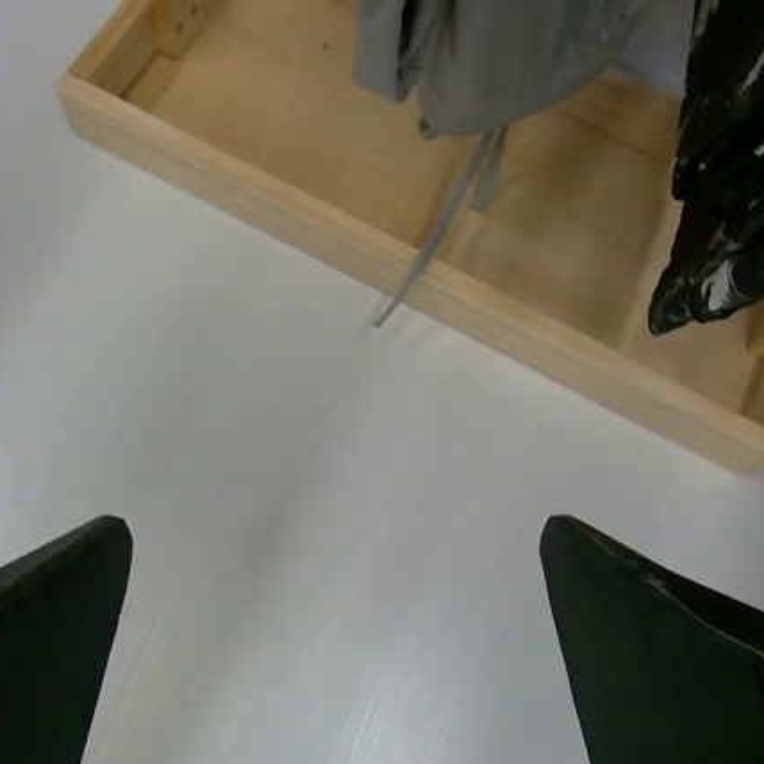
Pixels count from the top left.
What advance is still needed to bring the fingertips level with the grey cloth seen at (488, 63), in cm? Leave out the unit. 28.3
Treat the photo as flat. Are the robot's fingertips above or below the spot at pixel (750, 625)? above
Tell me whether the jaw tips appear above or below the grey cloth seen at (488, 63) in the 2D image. below
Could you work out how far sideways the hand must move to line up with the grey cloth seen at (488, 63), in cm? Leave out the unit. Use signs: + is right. 7.3
